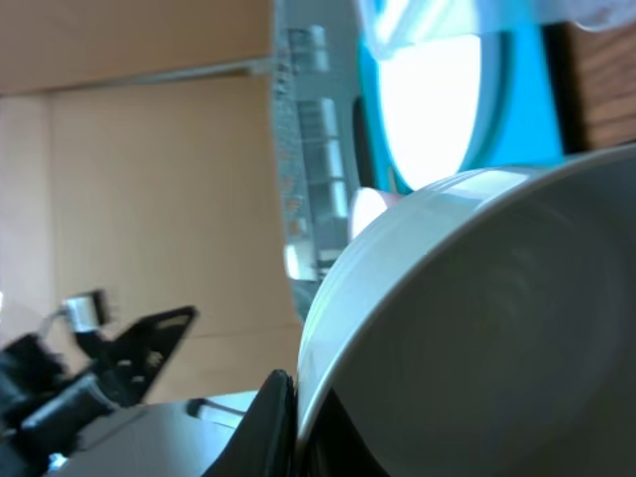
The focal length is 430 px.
Question: Camera-to-spot at pixel (x=509, y=115) range? A rough figure will do. Reply in plain English.
Answer: In this image, the depth of the spot at pixel (x=509, y=115) is roughly 11 in.

Question: Which has the larger distance to the camera, the spot at pixel (x=571, y=310) or the spot at pixel (x=441, y=48)? Reply in plain English.
Answer: Given the spot at pixel (x=571, y=310) and the spot at pixel (x=441, y=48), the farther one from the lens is the spot at pixel (x=441, y=48).

Question: What depth does the camera see the spot at pixel (x=622, y=48) at? A rough figure will do. Reply in plain English.
Answer: The estimated depth of the spot at pixel (x=622, y=48) from the camera is 7 in.

